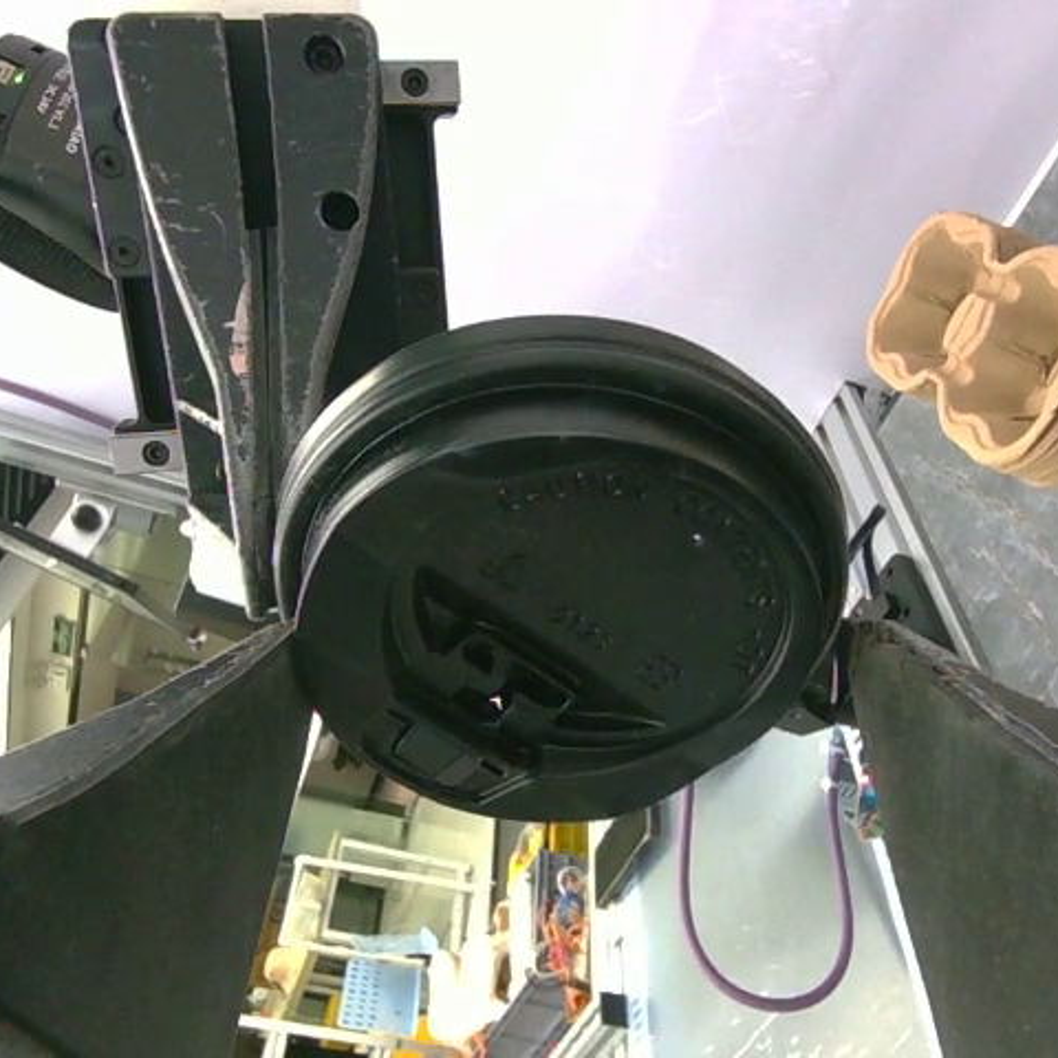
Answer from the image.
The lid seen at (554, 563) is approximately eight centimetres in width.
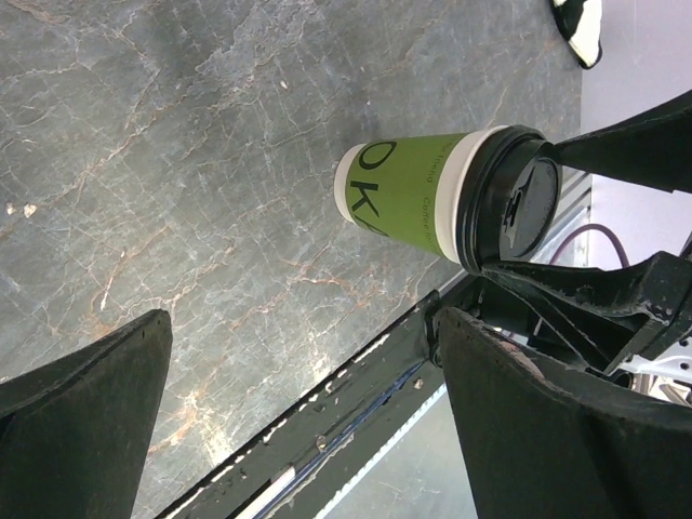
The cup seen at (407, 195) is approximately eight centimetres in width.
